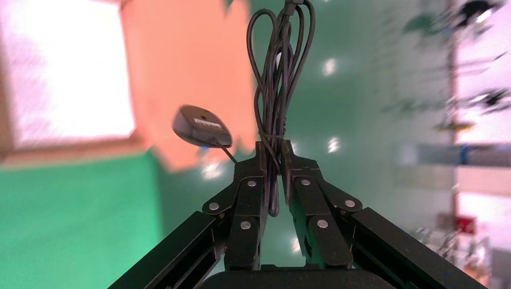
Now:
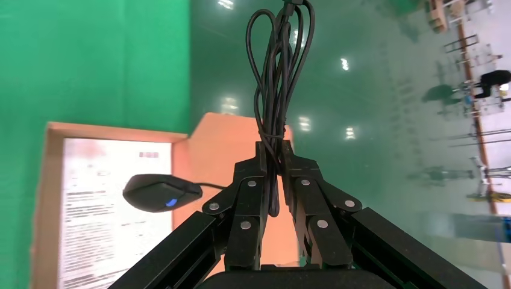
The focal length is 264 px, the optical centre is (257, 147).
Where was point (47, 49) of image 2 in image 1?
out of view
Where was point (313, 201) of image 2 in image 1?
on the gripper
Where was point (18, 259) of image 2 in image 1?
out of view
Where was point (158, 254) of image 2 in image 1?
on the gripper
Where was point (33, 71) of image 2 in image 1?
out of view
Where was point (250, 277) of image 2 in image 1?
on the gripper
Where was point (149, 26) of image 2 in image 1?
out of view
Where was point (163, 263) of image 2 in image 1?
on the gripper
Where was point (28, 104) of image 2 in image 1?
out of view
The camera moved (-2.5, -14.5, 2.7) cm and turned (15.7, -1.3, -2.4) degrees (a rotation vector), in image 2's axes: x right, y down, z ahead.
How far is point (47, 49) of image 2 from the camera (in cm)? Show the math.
Same point in image 1: out of view, so can't triangulate
Depth ≈ 34.8 cm
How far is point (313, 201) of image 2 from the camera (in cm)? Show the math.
Same point in image 1: it moves with the camera, so can't triangulate
Depth ≈ 10.0 cm
